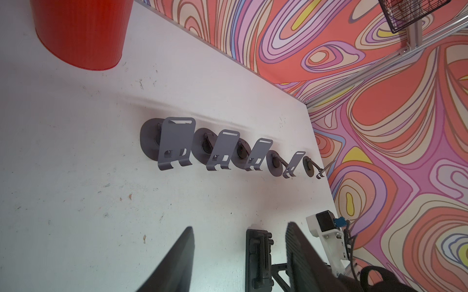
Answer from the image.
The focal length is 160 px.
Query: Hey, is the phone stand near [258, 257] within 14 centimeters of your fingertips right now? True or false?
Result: false
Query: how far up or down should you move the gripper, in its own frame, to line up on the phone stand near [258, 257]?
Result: 28.4 centimeters down
